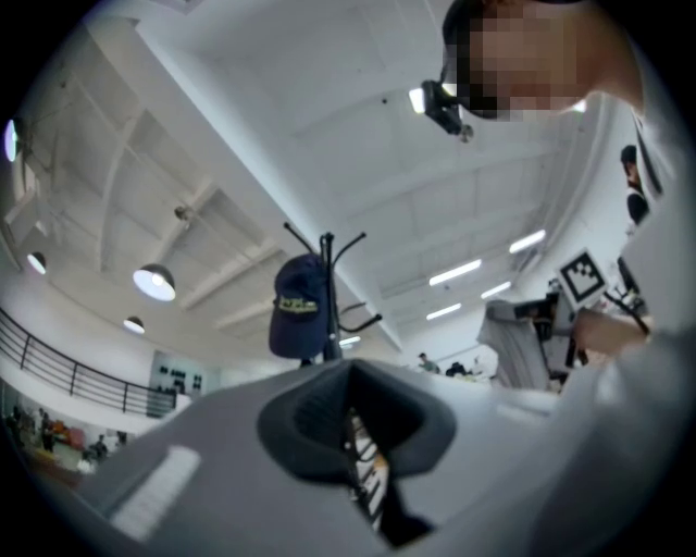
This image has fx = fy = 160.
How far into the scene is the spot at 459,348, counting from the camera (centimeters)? 479.2 cm or so.
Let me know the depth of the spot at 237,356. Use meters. The camera is 4.939 m from the spot at 237,356.
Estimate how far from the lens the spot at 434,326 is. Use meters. Looks like 5.554 m.
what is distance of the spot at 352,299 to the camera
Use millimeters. The camera is 1880 mm from the spot at 352,299.
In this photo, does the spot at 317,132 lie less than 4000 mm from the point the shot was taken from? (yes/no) yes
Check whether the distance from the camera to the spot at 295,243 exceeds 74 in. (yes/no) no
